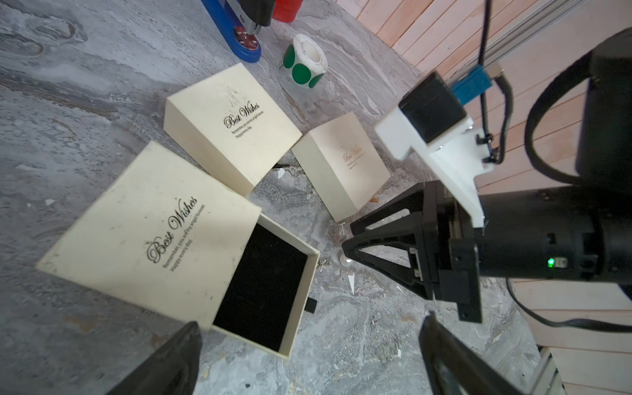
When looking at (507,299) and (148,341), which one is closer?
(148,341)

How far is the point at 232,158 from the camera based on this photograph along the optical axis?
0.16 m

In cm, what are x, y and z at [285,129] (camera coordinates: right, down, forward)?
(-2.2, -6.1, 19.8)

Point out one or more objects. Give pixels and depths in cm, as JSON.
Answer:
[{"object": "open jewelry box", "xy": [137, 232], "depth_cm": 11.5}]

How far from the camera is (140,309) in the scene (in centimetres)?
13.3

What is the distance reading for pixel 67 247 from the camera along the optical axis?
0.10 metres

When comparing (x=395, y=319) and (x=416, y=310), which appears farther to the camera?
(x=416, y=310)

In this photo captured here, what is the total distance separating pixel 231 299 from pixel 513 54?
0.88 meters

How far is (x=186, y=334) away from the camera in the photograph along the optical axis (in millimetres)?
84

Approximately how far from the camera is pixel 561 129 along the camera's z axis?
53.6 cm

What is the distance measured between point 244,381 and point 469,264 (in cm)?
16.1

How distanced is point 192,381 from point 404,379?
0.768 feet

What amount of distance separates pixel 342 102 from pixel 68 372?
1.167 ft

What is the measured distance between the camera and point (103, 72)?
16.2cm

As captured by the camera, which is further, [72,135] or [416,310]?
[416,310]

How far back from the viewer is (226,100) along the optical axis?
6.80 inches

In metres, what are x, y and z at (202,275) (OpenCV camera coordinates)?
(-0.061, 0.039, 0.125)

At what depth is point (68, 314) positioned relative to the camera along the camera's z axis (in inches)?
4.57
